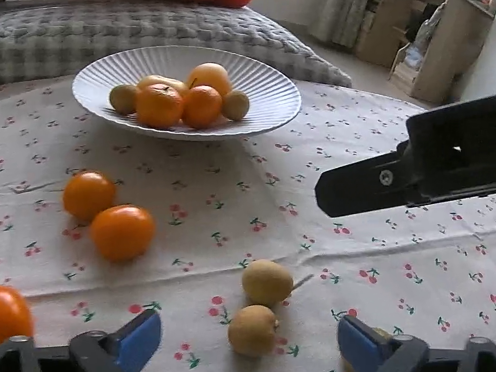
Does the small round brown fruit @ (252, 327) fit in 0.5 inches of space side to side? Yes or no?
No
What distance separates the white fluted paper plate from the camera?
Approximately 12.9 inches
